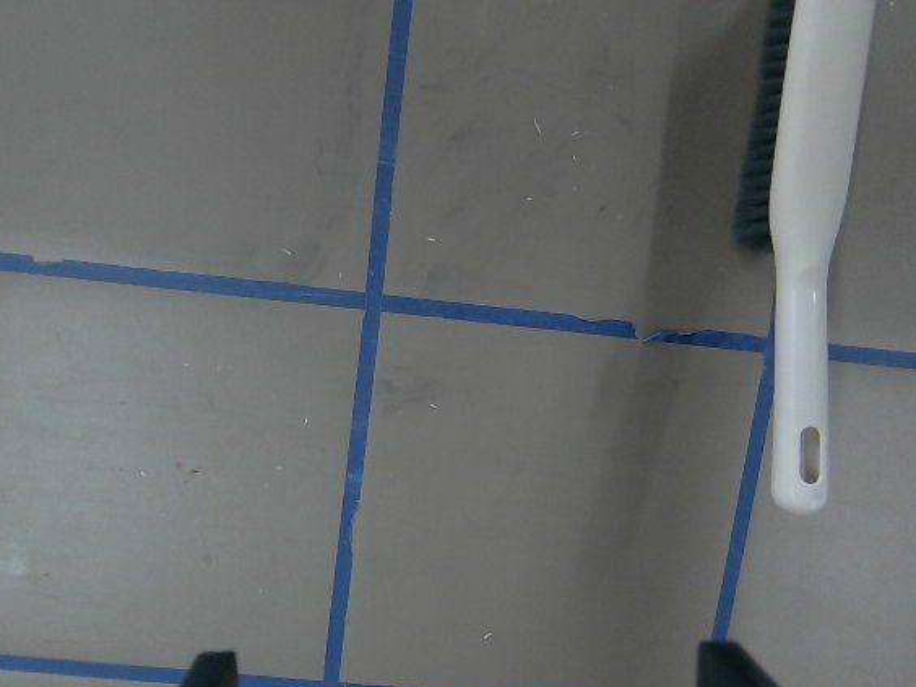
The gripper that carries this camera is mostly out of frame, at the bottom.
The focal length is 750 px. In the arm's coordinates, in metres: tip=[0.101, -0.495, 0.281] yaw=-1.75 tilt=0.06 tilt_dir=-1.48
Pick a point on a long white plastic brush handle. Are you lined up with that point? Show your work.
Long white plastic brush handle: at (822, 85)
Where the gripper would land: (404, 448)
Error right in the image ≈ 0.204 m
Error up in the image ≈ 0.184 m
Image right, in the arm's axes = (cos(yaw), sin(yaw)) = (cos(-1.75), sin(-1.75)) = (-0.178, -0.984)
Image up, in the arm's axes = (-sin(yaw), cos(yaw)) = (0.984, -0.178)
Move = error right × image right + error up × image up = 0.204 × (-0.178, -0.984) + 0.184 × (0.984, -0.178) = (0.145, -0.233) m
Target = tip + move = (0.101, -0.495) + (0.145, -0.233) = (0.246, -0.728) m
Distance to move = √(0.145² + (-0.233)²) = 0.274 m
Lined up (within 0.02 m)? 0.274 ≥ 0.02, so no
